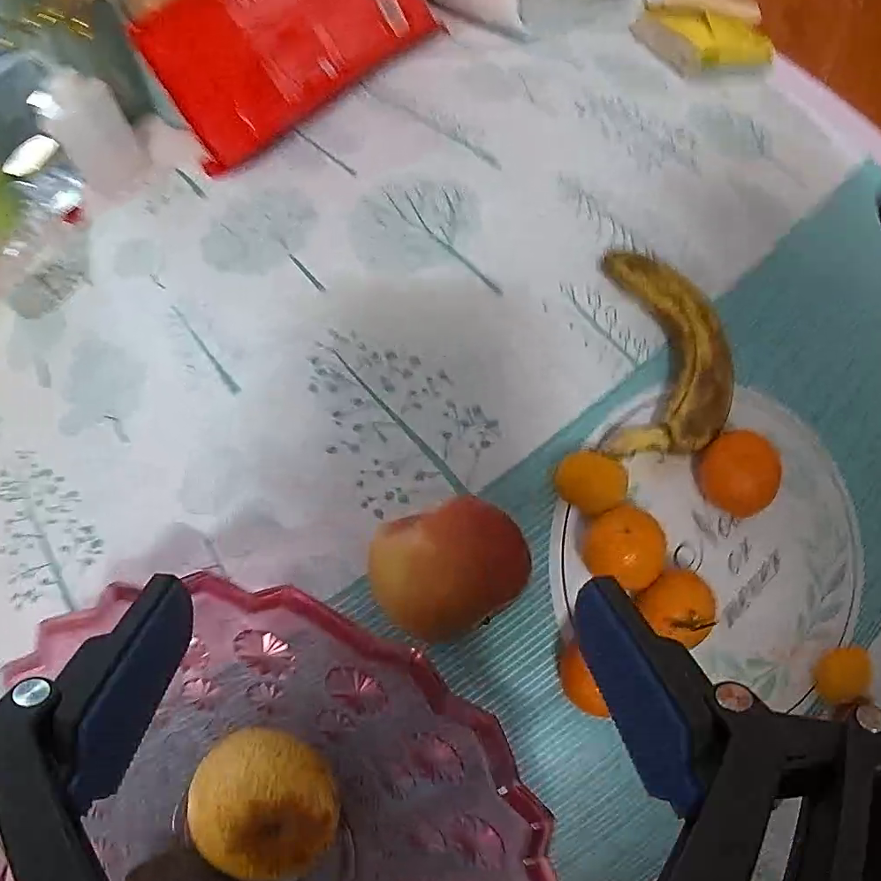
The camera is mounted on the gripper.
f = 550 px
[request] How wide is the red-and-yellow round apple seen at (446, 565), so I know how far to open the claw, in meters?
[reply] roughly 0.066m
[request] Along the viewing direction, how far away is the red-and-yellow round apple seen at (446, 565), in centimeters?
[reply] roughly 20.6cm
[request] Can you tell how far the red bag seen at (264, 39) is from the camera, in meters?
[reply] roughly 0.333m
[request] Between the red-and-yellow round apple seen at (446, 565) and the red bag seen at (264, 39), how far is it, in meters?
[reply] roughly 0.397m
